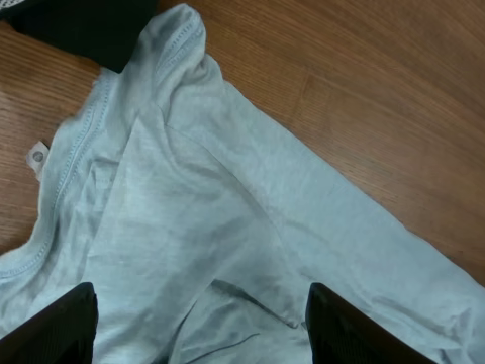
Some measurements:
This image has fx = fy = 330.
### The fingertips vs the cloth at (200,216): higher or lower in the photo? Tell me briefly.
The fingertips are lower in the photo.

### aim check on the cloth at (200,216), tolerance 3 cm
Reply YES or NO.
NO.

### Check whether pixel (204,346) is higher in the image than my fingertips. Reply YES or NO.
NO.

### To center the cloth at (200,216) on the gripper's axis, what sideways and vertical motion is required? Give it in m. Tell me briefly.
Shift 0.003 m to the left and 0.060 m down.

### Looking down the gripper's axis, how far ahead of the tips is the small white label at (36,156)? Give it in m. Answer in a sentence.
Measured along the approach axis, the fingertips are short of the small white label at (36,156) by 0.115 m.

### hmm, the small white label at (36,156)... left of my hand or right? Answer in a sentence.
Aligning the TCP with the small white label at (36,156) requires a shift to the left.

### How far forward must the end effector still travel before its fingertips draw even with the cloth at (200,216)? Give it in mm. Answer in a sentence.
In the gripper's forward direction, the gap from the tips to the cloth at (200,216) measures 140 mm.

